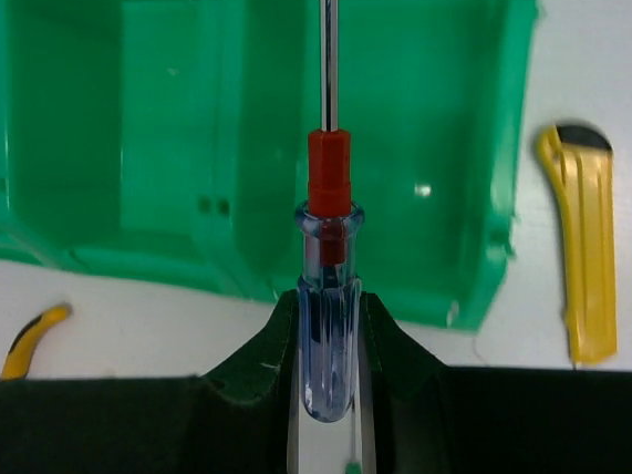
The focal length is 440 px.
[request] Can you tell how far the point at (17, 370) is from the camera in inches? A rough figure will do.
[reply] Relative to the camera, the point at (17, 370) sits at a depth of 13 inches.
[request] In this picture, how far from the camera is the green tray near (143, 132) in inches? A rough figure will do.
[reply] In this image, the depth of the green tray near (143, 132) is roughly 11 inches.
[request] In this picture, how far from the camera is the screwdriver near (331, 298) in inches? A rough figure will do.
[reply] Along the camera's viewing axis, the screwdriver near (331, 298) is 5 inches out.
[request] Do you think the point at (105, 49) or the point at (596, 312) is closer to the camera?
[reply] Between the point at (105, 49) and the point at (596, 312), the one that comes first in depth is the point at (596, 312).
[request] distance between the screwdriver near (331, 298) and the green tray near (143, 132) in inches? A rough figure will do.
[reply] The green tray near (143, 132) lies at a distance from the screwdriver near (331, 298) of about 8 inches.
[request] Say how far the point at (105, 49) is from the point at (17, 370). Use inches. A rough figure will do.
[reply] The distance of the point at (105, 49) from the point at (17, 370) is about 9 inches.
[request] Estimate the distance between the camera and the point at (132, 24). Use inches. A rough figure will do.
[reply] From the lens, the point at (132, 24) is about 11 inches away.
